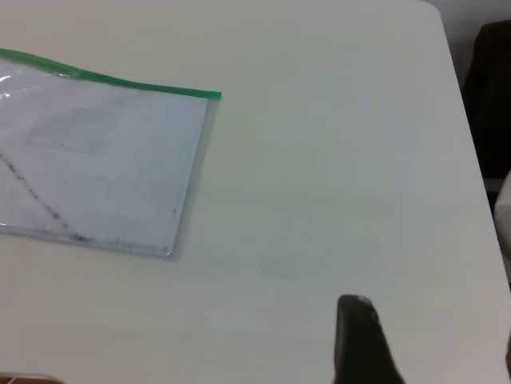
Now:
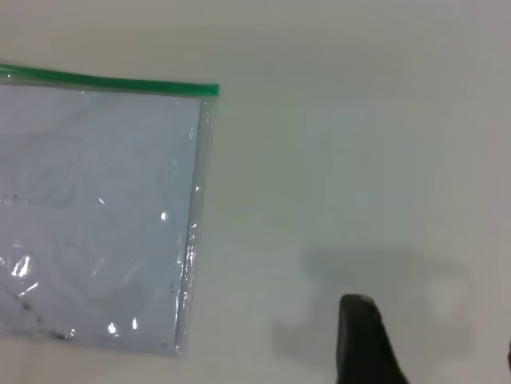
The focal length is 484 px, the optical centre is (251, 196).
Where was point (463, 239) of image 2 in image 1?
[392, 197]
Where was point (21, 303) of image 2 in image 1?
[52, 213]
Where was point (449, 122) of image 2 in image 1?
[379, 128]
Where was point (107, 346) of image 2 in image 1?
[116, 249]
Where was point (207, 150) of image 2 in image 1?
[210, 129]
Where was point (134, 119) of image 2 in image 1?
[159, 107]
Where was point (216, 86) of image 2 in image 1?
[220, 93]
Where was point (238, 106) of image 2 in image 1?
[234, 106]
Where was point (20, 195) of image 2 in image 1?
[66, 144]
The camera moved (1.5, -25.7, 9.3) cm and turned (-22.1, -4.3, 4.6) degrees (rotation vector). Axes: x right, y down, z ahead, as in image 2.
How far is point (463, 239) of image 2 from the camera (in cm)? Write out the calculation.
Same point in image 1: (392, 197)
Lens distortion: small
Corrected for the turn = (392, 197) rotated by (22.1, 4.3, -4.6) degrees = (438, -17)
Shift in y = -17 − 239 = -256 px
Pixels from centre = -17 − 196 = -213 px
Depth = (focal length × move down − pixels from centre × move ahead) ÷ shift = (484 × (-25.7) − (-213) × 9.3) ÷ (-256) = (-12438.8 − (-1980.9)) ÷ (-256) = -10457.9 ÷ (-256) = 40.9 cm
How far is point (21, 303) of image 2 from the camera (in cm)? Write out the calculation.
Same point in image 1: (52, 213)
Lens distortion: small
Corrected for the turn = (52, 213) rotated by (22.1, 4.3, -4.6) degrees = (78, 37)
Shift in y = 37 − 303 = -266 px
Pixels from centre = 37 − 196 = -159 px
Depth = (focal length × move down − pixels from centre × move ahead) ÷ shift = (484 × (-25.7) − (-159) × 9.3) ÷ (-266) = (-12438.8 − (-1478.7)) ÷ (-266) = -10960.1 ÷ (-266) = 41.2 cm
